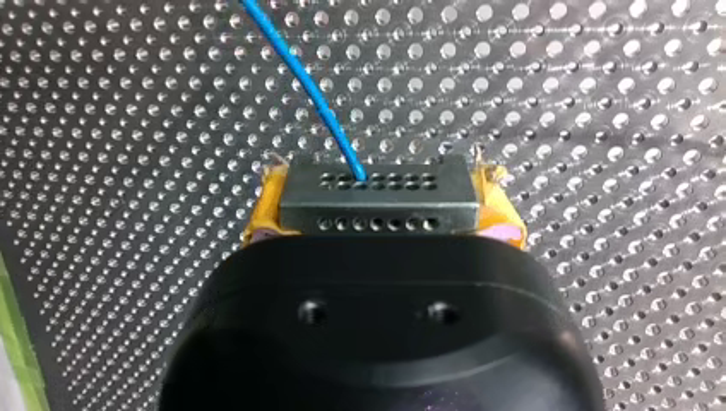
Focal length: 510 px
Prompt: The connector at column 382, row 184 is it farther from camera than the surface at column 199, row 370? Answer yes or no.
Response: Yes

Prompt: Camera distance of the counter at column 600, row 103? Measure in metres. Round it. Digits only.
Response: 0.30

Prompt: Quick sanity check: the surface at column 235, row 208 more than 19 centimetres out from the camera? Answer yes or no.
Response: Yes

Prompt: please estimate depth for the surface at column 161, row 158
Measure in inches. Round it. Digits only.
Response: 16

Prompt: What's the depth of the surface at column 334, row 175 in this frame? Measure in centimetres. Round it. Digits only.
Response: 13

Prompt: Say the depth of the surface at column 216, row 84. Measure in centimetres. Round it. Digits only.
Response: 37

